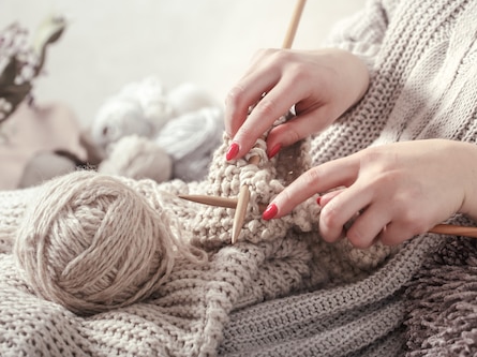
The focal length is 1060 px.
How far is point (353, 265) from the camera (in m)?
0.86
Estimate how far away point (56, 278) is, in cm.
78.0
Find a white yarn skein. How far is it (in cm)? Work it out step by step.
Position in the image: (93, 243)
Edges: (18, 233), (175, 256)
Apparent size = √((175 - 18)² + (256 - 233)²) = 159 px
Real size ≈ 11.8 cm
Depth = focal length · real size / apparent size = 1060 · 11.8 / 159 = 78.7 cm
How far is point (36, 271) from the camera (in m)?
0.78
